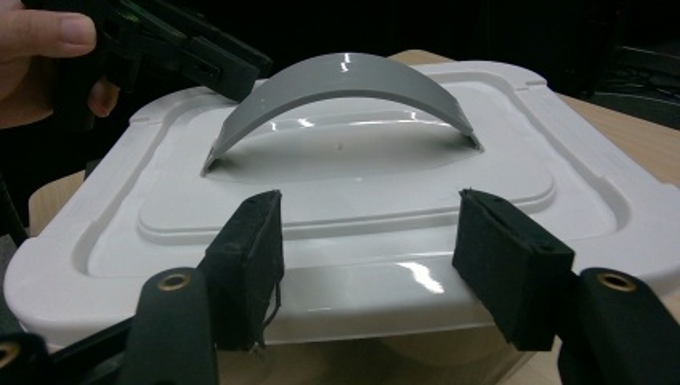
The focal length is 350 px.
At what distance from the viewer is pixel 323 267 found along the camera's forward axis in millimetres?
118

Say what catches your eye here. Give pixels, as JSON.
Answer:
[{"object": "handle", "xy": [345, 76]}]

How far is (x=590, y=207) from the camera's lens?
0.13 meters

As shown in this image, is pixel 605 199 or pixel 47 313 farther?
pixel 605 199

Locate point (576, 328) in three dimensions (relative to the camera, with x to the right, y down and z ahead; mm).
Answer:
(45, 26, 66)

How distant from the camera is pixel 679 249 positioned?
9.4 centimetres

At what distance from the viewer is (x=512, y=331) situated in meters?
0.07

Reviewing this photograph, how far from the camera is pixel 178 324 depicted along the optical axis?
0.06 m

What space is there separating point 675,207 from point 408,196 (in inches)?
3.63

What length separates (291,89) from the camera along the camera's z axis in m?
0.15

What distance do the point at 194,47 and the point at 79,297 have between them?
155 millimetres

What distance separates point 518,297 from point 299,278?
0.06 m

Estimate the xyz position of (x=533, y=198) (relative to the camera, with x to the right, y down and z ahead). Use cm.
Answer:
(7.3, 0.2, 13.1)

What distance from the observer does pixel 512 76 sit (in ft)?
0.72

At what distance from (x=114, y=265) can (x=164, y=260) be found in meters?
0.02

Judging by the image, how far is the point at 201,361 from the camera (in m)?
0.05

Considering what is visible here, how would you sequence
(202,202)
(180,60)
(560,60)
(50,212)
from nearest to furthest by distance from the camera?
(202,202) < (180,60) < (50,212) < (560,60)

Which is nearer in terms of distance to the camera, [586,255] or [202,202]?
[586,255]
